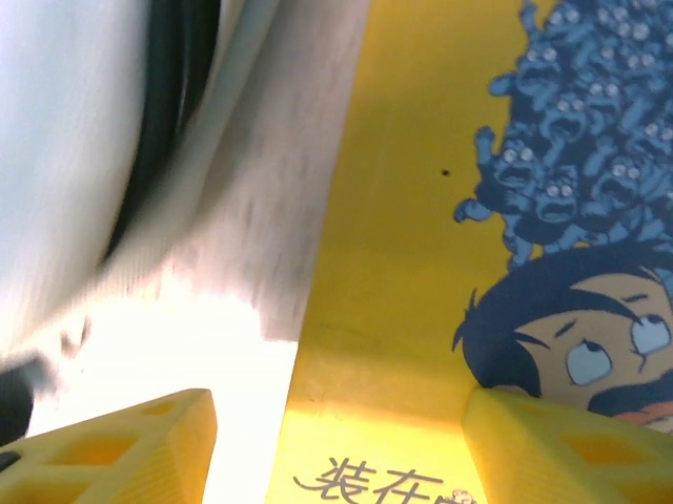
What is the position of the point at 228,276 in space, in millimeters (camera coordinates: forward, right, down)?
(109, -29, 5)

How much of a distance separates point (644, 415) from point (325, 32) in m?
0.107

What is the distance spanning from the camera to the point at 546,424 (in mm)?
72

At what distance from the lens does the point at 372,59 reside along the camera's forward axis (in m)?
0.081

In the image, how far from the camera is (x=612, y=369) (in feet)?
0.285

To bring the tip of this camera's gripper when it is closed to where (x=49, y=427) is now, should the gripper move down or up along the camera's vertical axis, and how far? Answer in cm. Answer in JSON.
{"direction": "down", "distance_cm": 2.5}

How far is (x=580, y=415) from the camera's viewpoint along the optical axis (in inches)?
2.95

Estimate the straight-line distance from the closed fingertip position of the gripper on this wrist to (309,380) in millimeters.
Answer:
11

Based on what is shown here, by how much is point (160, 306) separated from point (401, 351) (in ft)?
0.226

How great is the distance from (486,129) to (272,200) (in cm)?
5.0

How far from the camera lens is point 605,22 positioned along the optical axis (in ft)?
0.238

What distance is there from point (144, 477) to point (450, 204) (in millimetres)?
73

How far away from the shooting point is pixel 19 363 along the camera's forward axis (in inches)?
5.08

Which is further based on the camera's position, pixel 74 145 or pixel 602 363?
pixel 602 363

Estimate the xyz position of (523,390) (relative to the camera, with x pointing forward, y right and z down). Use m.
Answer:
(0.091, 0.041, 0.030)

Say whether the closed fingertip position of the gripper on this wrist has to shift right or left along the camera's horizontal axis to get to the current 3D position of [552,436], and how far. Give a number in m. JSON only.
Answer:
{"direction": "right", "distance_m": 0.034}

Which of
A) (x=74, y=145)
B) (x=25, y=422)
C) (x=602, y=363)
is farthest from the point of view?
(x=25, y=422)

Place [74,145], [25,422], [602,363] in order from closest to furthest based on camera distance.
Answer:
[74,145] → [602,363] → [25,422]

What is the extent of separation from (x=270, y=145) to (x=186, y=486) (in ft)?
0.241

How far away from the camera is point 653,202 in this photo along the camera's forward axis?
7.9 cm

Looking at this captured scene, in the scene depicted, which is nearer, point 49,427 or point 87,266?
point 87,266

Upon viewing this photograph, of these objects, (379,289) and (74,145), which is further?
(379,289)

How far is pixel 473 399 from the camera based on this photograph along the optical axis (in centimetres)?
9.2

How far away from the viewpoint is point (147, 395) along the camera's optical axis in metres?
0.127

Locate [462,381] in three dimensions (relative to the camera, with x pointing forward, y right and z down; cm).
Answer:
(9.3, 2.8, 2.8)

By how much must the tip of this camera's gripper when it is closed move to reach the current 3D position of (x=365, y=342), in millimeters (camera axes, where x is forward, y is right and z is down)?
(1, 5, -15)

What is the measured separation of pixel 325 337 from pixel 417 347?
2.1 cm
